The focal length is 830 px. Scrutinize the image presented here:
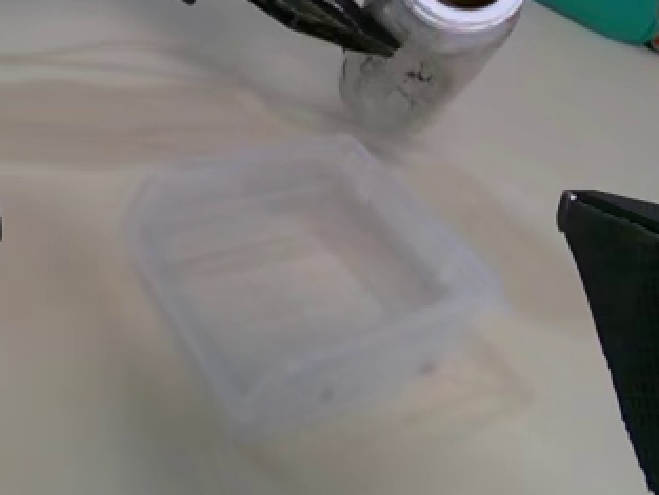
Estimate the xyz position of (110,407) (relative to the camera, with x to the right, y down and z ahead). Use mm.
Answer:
(-69, 50, 263)

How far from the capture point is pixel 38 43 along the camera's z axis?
0.415 meters

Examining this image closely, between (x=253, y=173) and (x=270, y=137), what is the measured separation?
3.2 cm

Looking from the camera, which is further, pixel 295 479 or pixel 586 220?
pixel 295 479

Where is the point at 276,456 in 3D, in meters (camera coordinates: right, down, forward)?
(-0.017, 0.065, 0.270)

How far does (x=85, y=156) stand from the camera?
0.354 meters

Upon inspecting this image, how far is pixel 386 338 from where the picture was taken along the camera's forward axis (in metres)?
0.324

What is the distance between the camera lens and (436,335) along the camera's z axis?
332 millimetres

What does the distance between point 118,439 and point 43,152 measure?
14.8cm

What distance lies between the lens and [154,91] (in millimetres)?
411

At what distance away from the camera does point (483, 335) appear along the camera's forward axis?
33.9 cm

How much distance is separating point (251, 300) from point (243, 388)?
4.4 cm

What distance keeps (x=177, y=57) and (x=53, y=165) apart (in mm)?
124

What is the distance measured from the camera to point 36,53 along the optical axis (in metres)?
0.407

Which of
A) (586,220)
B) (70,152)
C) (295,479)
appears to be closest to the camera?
(586,220)

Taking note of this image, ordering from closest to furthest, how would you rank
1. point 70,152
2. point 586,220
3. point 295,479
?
point 586,220 → point 295,479 → point 70,152

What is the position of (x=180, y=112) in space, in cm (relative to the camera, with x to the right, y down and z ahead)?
(-7.3, -6.6, 40.1)

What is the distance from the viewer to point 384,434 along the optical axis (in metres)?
0.289

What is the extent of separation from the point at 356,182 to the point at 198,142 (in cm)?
7.6

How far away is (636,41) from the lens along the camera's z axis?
24.25 inches

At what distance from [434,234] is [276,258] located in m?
0.076

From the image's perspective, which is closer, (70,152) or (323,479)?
(323,479)
